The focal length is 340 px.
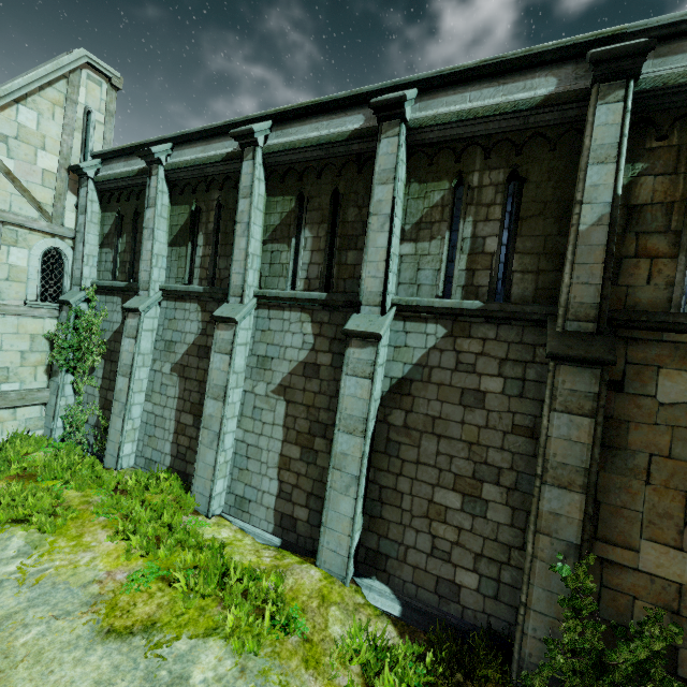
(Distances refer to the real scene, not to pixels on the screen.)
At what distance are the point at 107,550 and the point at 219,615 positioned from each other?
9.55ft

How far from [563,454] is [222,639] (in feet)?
19.0

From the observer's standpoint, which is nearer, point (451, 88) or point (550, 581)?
point (550, 581)

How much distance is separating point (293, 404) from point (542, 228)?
6.17 m

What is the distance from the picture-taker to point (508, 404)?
6.12 meters

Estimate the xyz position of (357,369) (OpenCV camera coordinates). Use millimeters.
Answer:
(290, 525, 6863)

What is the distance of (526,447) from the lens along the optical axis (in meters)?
5.93

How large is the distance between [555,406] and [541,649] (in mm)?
3671

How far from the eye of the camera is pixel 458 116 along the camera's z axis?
6457 millimetres

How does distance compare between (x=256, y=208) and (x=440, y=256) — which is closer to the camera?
(x=440, y=256)

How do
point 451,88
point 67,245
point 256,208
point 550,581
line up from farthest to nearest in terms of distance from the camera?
1. point 67,245
2. point 256,208
3. point 451,88
4. point 550,581

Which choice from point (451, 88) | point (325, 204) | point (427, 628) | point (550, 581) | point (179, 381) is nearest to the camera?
point (550, 581)

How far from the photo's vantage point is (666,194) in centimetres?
538

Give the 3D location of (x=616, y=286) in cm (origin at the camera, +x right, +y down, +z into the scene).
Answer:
(448, -94, 564)

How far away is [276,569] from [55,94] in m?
15.7

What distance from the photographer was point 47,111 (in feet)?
36.6

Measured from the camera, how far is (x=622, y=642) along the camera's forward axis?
472 centimetres

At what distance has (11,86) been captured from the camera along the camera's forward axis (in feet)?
33.3

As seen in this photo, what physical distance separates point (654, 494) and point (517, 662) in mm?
3314

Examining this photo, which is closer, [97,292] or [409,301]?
[409,301]

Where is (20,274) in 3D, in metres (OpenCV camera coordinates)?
(-10.34, -2.22, 11.01)

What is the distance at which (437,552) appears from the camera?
6.39 metres

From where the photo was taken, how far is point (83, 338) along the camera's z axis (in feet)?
38.6
